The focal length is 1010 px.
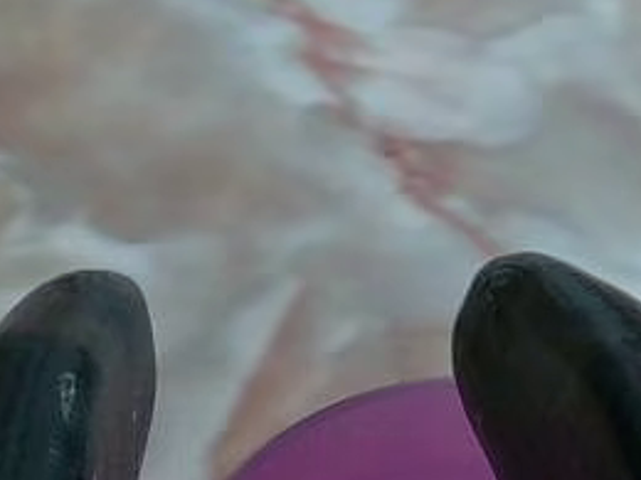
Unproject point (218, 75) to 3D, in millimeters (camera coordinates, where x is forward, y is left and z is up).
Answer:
(297, 31, 50)

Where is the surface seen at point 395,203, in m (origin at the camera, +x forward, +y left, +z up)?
(0.264, -0.019, 0.010)

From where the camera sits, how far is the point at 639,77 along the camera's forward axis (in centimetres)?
30.8

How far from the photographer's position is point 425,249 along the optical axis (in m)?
0.25

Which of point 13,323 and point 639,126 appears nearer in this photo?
point 13,323

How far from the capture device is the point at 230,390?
0.22 metres

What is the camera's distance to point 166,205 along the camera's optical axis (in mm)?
258

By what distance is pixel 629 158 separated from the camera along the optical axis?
0.28 meters

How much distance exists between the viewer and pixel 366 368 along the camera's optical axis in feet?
0.74

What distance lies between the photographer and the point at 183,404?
21.7cm

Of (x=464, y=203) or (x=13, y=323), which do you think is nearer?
(x=13, y=323)

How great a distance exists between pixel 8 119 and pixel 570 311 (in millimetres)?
224

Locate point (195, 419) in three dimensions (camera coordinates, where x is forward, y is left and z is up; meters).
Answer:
(0.214, 0.027, -0.039)

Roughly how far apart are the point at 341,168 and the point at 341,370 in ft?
0.22

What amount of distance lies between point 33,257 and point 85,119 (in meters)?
0.05

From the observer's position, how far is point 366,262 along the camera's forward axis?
0.25m

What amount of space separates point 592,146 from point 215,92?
0.11 meters

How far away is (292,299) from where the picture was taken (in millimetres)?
239

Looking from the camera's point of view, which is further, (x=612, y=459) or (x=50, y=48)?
(x=50, y=48)

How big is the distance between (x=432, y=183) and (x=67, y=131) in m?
0.10

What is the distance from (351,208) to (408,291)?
0.100 feet
